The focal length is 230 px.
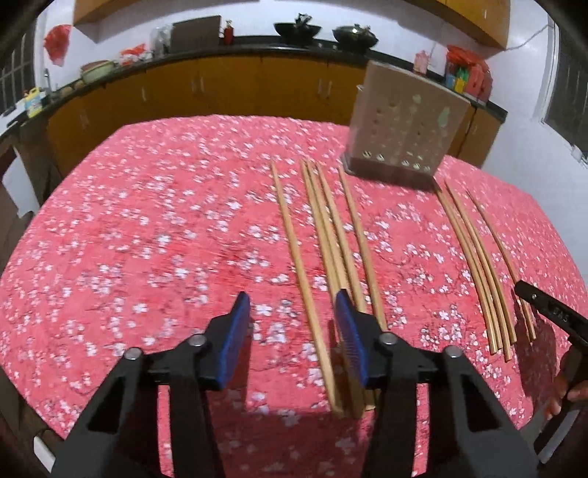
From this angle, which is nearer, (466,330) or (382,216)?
(466,330)

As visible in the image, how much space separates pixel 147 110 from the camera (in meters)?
1.099

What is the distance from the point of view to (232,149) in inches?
11.21

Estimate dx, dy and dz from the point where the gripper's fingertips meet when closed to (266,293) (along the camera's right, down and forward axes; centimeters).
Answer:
(-1.9, 0.3, 2.4)

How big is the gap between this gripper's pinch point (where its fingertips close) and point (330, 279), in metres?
0.043

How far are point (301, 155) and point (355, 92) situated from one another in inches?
46.96

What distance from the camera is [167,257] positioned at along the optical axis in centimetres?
16.2

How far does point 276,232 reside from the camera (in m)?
0.193

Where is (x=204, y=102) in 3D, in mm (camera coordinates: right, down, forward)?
(-547, -838, 1138)

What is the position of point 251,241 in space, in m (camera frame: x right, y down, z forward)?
(-0.034, 0.002, 0.184)

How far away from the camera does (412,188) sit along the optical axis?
0.271 m

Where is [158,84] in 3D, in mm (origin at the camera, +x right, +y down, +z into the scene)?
(-838, -963, 981)

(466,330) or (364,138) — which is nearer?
(466,330)

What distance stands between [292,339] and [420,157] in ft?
0.839

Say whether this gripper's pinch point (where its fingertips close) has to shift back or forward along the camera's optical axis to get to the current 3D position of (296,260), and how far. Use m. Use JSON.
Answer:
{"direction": "forward", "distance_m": 0.043}

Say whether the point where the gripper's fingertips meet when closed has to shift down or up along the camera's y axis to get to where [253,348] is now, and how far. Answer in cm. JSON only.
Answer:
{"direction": "down", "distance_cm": 3.3}

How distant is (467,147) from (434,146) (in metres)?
1.762

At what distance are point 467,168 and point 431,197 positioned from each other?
0.261 m

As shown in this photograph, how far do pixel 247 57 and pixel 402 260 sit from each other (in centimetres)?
133.3

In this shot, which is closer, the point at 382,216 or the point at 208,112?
the point at 382,216

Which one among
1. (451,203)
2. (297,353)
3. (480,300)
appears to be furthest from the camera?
(451,203)

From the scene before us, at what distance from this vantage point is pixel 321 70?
1.026 meters

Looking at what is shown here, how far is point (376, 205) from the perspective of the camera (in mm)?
233

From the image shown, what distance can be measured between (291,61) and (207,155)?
1.140 m

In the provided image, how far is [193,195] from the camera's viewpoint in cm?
21.5

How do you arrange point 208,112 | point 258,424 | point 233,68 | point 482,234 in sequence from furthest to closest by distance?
point 208,112 → point 233,68 → point 482,234 → point 258,424

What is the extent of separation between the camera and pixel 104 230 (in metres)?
0.170
